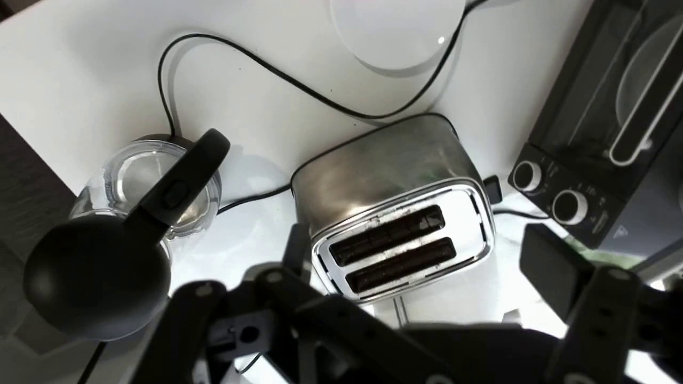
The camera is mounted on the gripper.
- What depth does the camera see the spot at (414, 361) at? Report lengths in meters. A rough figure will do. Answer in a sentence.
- Relative to the camera, the spot at (414, 361) sits at a depth of 0.07 meters.
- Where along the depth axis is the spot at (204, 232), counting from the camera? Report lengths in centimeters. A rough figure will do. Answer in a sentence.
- The z-distance from the camera to the spot at (204, 232) is 64 centimeters.
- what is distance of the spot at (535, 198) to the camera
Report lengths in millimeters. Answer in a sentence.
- In camera coordinates, the spot at (535, 198) has a depth of 574 millimeters.
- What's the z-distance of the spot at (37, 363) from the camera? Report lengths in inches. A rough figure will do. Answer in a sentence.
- The spot at (37, 363) appears at a camera distance of 69 inches.
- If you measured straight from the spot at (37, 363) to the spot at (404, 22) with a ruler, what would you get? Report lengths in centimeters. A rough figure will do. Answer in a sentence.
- Taking depth into account, the spot at (37, 363) and the spot at (404, 22) are 215 centimeters apart.
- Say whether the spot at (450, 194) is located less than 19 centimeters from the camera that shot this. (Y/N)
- N.
